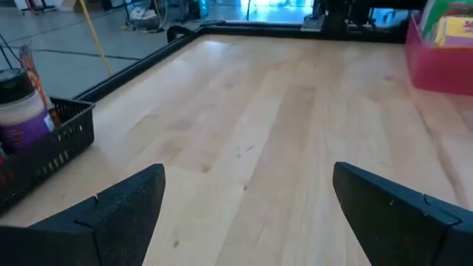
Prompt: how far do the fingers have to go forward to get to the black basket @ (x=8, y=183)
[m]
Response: About 0.105m.

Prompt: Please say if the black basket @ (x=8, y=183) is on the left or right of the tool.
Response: Left, I think.

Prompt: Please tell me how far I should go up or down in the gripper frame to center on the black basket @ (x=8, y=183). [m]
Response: Move 0.074m down.

